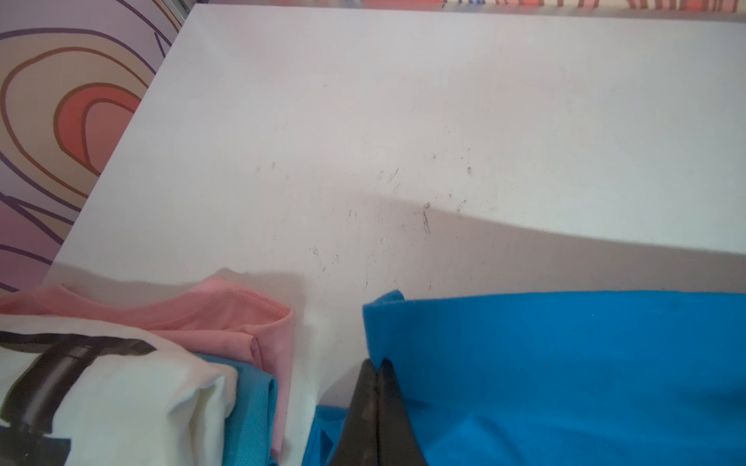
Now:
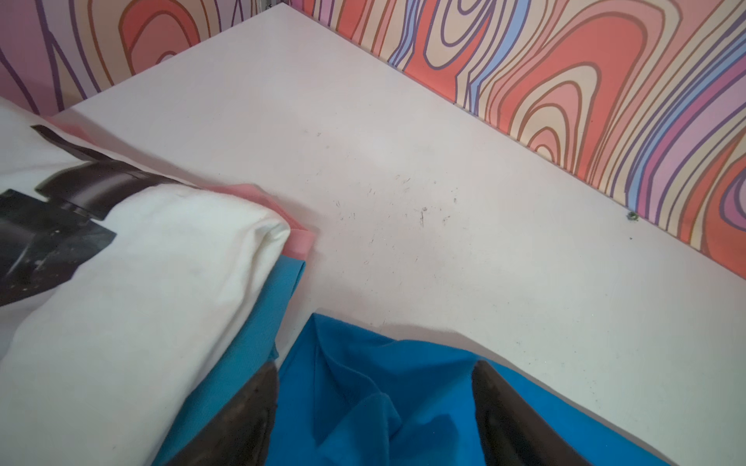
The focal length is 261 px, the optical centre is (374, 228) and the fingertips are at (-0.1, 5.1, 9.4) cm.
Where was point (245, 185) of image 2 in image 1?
[212, 277]
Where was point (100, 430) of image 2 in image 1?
out of view
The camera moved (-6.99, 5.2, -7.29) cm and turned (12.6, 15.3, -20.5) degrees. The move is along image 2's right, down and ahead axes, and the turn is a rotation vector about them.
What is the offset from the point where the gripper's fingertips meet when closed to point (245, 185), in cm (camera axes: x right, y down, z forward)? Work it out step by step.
Same point in image 1: (212, 277)
Lens distortion: small
Corrected for the turn = (212, 277) rotated by (-12.6, -15.3, 20.5) degrees = (59, 264)
Shift in x = 59 − 245 = -186 px
Pixels from centre = 59 − 374 = -315 px
Depth = (focal length × move right − pixels from centre × move ahead) ÷ shift = (261 × (-6.99) − (-315) × (-7.29)) ÷ (-186) = (-1824.39 − 2296.35) ÷ (-186) = -4120.74 ÷ (-186) = 22.2 cm
Right of the camera ≈ -11.0 cm
Down from the camera ≈ -3.5 cm
From the fingertips = (right, down, depth) − fingertips = (-11.0, -3.5, 22.2) − (-0.1, 5.1, 9.4) = (-10.9, -8.6, 12.8) cm
Between the fingers? no
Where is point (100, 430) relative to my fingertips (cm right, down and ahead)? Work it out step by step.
Same point in image 1: out of view, so can't triangulate
Depth ≈ 10.0 cm
Right of the camera ≈ -10.5 cm
Down from the camera ≈ 7.2 cm
From the fingertips = (right, down, depth) − fingertips = (-10.5, 7.2, 10.0) − (-0.1, 5.1, 9.4) = (-10.4, 2.1, 0.6) cm
Between the fingers? no
